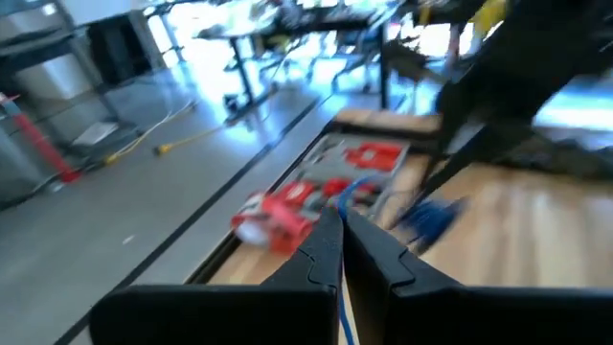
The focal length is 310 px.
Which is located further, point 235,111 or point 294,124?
point 235,111

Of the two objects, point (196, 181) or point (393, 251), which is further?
point (196, 181)

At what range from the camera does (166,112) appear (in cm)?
346.7

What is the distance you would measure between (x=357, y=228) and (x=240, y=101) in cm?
329.4

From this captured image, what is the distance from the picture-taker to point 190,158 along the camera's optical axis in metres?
2.55

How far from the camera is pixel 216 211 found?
1.94 meters

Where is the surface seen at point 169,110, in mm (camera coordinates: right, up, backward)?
(-1593, 736, -3504)

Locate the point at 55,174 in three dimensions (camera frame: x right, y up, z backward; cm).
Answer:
(-223.4, 0.5, -269.1)

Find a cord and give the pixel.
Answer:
(353, 187)

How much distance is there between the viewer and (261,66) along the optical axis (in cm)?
365.5

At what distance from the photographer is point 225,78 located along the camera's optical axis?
3971 mm

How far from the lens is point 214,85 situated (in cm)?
385.8

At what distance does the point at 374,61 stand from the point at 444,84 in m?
2.93

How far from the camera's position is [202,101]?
3.61 m

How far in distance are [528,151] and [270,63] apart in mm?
3629

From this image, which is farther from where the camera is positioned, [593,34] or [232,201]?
[232,201]

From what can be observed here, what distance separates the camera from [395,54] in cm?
25.5

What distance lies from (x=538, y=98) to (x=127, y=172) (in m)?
2.86
